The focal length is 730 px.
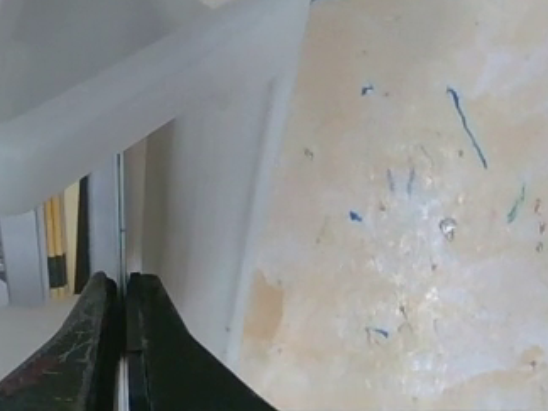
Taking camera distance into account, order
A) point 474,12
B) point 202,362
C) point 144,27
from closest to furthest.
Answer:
point 202,362 → point 144,27 → point 474,12

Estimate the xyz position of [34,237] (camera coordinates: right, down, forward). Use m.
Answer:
(-0.060, 0.008, 0.177)

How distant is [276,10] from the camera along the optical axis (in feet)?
0.41

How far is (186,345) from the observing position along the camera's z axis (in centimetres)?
10.3

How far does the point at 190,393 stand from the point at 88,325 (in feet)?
0.10

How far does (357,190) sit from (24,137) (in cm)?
13.4

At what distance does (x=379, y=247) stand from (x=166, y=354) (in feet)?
0.41

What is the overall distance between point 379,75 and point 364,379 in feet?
0.28

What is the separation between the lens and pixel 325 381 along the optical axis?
21.8 cm

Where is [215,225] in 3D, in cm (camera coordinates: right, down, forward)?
(-1.5, 0.5, 17.8)

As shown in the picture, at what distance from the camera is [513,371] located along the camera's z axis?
22.3 cm

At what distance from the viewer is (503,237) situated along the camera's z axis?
0.713ft

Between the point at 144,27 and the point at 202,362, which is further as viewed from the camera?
the point at 144,27

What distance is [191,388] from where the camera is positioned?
0.09m

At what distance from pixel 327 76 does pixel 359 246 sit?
0.05 metres

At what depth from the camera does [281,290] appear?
0.701ft

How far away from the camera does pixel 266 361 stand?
216 mm

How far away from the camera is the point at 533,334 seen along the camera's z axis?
0.22 metres

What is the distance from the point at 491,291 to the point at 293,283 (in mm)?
55

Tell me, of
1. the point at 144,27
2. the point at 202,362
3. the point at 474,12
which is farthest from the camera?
the point at 474,12

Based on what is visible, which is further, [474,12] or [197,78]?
[474,12]

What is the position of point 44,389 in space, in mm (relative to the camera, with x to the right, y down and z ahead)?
(-27, 22, 84)

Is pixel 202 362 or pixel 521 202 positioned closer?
pixel 202 362
